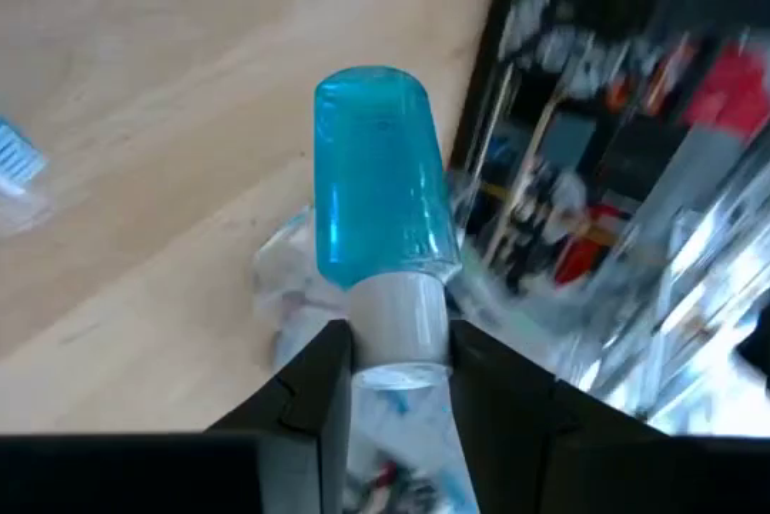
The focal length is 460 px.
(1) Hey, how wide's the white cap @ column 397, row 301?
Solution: 0.8 in
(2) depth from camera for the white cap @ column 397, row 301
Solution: 3.9 in
